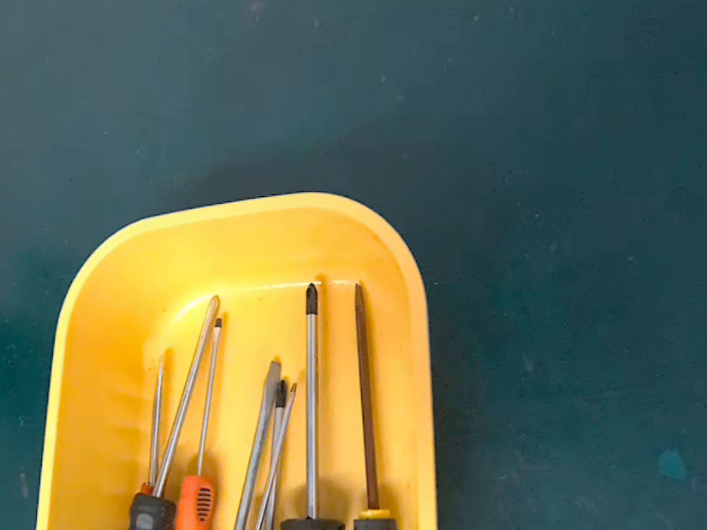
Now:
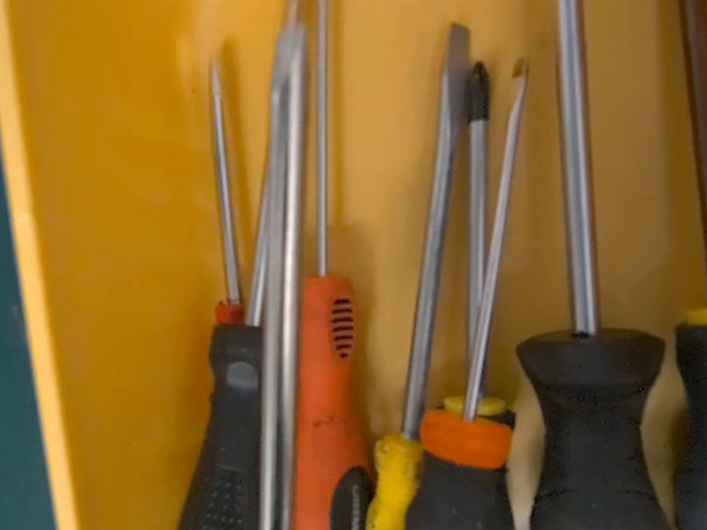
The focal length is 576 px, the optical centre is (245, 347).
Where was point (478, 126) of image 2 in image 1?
[279, 410]
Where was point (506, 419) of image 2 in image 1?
out of view
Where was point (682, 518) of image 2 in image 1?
out of view
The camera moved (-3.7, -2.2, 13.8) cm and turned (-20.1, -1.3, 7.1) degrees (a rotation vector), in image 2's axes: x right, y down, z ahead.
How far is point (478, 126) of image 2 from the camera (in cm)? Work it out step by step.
In image 1: (279, 410)
Lens distortion: small, but non-square pixels can throw off triangulation
Estimated depth: about 14.1 cm
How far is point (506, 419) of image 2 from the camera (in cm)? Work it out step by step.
In image 1: out of view, so can't triangulate
Estimated depth: about 13.7 cm
